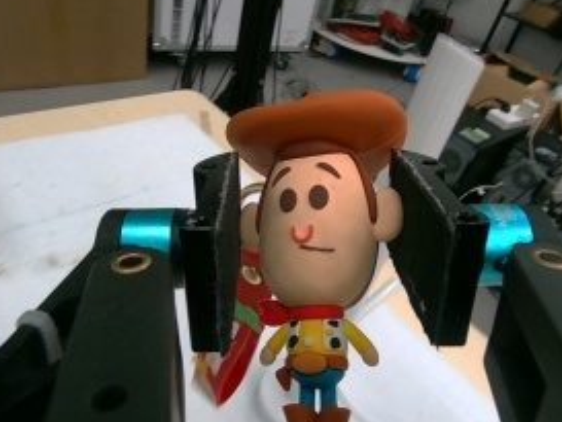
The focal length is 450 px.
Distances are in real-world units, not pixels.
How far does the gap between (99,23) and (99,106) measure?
1509mm

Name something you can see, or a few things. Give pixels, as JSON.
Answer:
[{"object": "red strap", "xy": [239, 355]}]

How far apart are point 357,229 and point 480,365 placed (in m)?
0.341

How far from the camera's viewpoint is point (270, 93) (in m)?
2.239

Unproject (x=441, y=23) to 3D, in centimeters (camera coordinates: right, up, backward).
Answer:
(104.7, 122.2, -291.6)

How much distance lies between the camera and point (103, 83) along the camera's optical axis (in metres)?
2.018

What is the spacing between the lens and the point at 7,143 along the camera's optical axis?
0.487 metres

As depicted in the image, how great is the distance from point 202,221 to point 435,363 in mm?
343

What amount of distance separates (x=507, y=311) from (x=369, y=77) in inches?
109.51

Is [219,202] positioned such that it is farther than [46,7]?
No

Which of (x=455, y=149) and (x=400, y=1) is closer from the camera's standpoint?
(x=455, y=149)

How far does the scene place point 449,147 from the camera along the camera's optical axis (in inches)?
57.52

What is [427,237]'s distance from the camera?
8.7cm

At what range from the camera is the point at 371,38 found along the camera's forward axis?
2.790m

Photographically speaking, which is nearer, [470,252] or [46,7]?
[470,252]

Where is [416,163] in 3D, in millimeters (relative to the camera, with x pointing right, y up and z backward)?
(30, 10, -99)

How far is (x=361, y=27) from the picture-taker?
2.817m

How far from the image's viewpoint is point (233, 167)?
9.8cm
